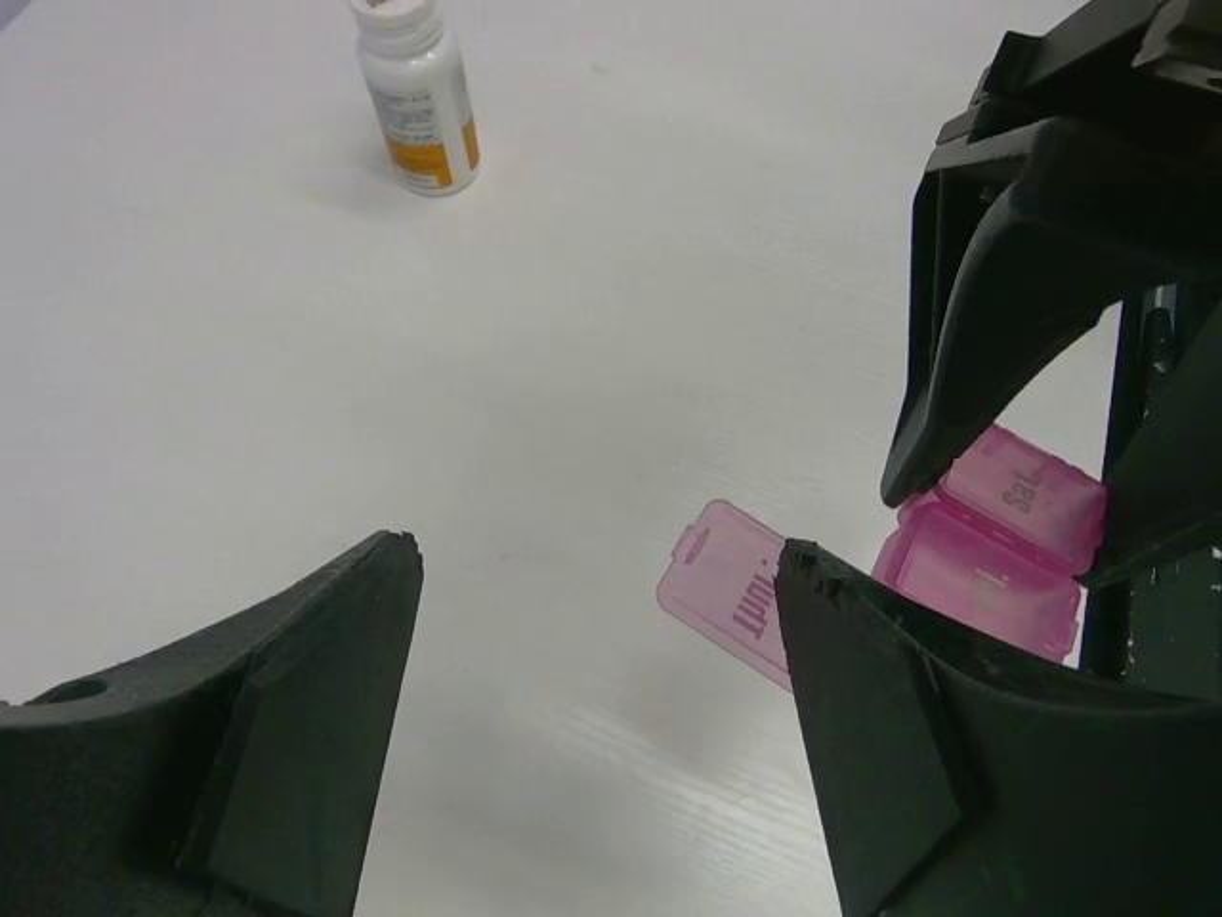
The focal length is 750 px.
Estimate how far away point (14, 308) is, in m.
0.393
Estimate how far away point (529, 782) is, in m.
0.305
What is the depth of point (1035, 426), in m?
0.374
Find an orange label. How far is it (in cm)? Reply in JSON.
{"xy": [426, 163], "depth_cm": 40.4}
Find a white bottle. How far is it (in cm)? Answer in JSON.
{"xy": [409, 56], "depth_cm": 34.9}
